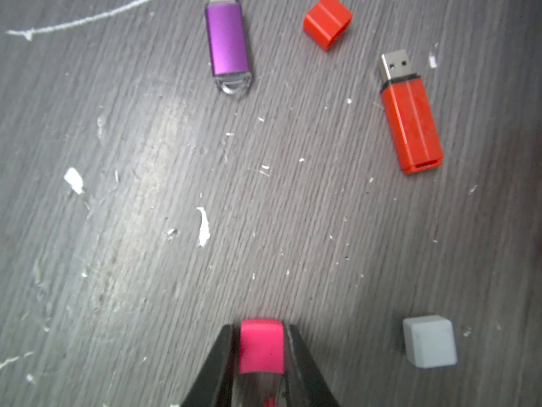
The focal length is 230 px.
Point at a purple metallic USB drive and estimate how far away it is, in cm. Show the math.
Pixel: (227, 46)
Opposite edges: (209, 49), (248, 43)
Apparent size = sqrt((248 - 209)^2 + (49 - 43)^2) = 39 px
Real size ≈ 1.7 cm
Distance = focal length * real size / apparent size = 230 * 1.7 / 39 = 10.0 cm
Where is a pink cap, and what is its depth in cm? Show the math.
Pixel: (262, 352)
Opposite edges: (239, 346), (284, 347)
Apparent size = sqrt((284 - 239)^2 + (347 - 346)^2) = 45 px
Real size ≈ 1.7 cm
Distance = focal length * real size / apparent size = 230 * 1.7 / 45 = 8.7 cm
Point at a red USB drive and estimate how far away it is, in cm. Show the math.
Pixel: (411, 123)
Opposite edges: (391, 52), (424, 170)
Apparent size = sqrt((424 - 391)^2 + (170 - 52)^2) = 123 px
Real size ≈ 5.3 cm
Distance = focal length * real size / apparent size = 230 * 5.3 / 123 = 9.9 cm
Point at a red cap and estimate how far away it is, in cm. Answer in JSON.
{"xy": [328, 22], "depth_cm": 10.4}
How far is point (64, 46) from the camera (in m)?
0.107
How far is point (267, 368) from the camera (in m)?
0.088
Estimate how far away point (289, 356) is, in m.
0.082
